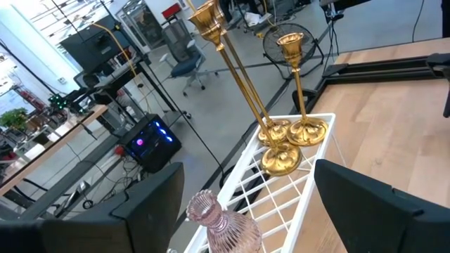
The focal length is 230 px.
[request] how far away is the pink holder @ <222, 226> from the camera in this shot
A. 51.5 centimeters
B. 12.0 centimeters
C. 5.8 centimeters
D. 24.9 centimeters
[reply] D
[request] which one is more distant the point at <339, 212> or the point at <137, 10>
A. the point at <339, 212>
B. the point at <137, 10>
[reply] B
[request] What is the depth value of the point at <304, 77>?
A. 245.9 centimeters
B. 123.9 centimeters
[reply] A
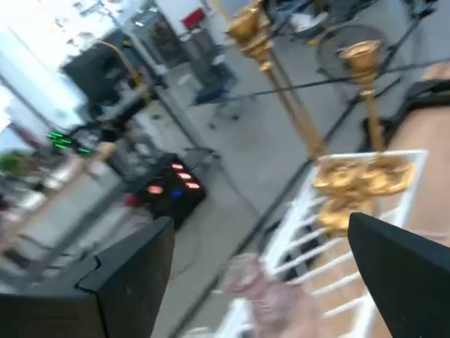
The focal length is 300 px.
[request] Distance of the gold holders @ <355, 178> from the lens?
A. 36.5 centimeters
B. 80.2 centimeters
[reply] A
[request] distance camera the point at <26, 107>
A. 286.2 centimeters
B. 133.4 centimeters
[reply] A
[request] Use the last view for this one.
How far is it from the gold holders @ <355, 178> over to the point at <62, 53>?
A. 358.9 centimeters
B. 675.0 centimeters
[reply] A
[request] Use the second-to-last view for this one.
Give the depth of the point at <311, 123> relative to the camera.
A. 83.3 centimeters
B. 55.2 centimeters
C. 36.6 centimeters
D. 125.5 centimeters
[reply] C
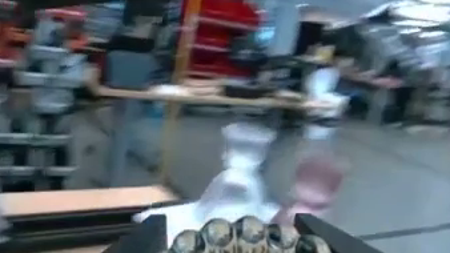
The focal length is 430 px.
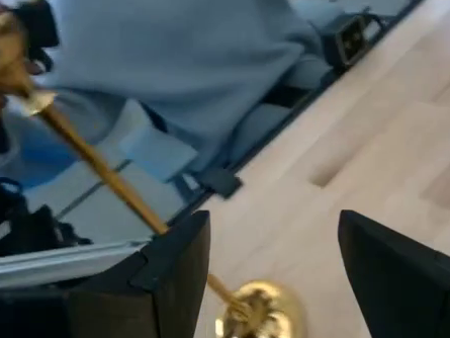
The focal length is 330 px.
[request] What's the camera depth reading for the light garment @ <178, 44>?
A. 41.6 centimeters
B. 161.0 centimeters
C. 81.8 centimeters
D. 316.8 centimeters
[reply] A
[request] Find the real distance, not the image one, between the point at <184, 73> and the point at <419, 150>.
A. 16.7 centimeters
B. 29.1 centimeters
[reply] B
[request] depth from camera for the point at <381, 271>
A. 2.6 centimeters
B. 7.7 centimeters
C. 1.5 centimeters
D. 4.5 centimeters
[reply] B
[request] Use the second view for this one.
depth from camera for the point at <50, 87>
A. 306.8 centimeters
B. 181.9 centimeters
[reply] A
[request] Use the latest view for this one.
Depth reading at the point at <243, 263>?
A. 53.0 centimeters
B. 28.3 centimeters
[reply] B
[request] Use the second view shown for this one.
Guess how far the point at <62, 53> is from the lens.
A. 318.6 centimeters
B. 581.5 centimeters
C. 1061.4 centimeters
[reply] A
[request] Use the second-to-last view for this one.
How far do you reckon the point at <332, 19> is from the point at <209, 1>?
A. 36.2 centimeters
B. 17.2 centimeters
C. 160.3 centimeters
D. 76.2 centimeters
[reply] C
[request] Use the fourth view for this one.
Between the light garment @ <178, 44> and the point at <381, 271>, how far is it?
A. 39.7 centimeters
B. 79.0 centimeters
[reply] A
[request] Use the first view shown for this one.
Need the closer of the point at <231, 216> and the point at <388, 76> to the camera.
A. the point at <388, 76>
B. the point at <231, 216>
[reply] B
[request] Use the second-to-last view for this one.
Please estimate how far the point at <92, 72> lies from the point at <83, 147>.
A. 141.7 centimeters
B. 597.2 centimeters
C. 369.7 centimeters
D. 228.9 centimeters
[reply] A
